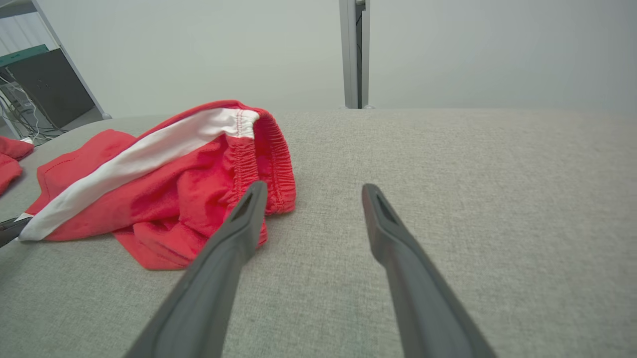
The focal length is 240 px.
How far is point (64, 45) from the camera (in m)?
0.770
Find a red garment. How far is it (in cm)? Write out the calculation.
Location: (151, 188)
Opposite edges: (138, 137), (173, 268)
Apparent size = sqrt((173 - 138)^2 + (268 - 137)^2) = 136 px
Real size: about 10.5 cm
Depth = focal length * real size / apparent size = 240 * 10.5 / 136 = 18.5 cm
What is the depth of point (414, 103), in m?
0.626
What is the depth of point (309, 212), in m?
0.204
